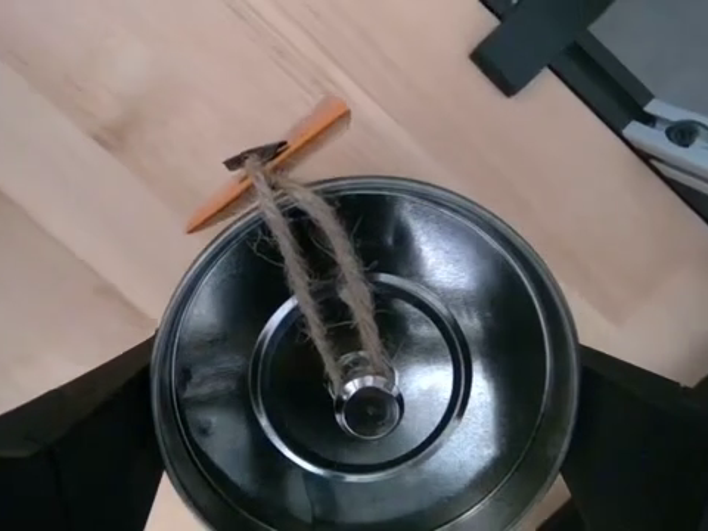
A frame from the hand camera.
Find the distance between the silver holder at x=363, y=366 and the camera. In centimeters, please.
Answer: 8.4 centimeters
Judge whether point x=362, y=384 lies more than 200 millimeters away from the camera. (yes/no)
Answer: no
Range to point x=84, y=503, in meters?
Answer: 0.063 meters
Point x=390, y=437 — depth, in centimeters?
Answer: 9.0 centimeters
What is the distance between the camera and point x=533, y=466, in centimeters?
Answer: 8.9 centimeters
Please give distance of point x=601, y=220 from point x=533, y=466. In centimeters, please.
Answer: 16.1 centimeters
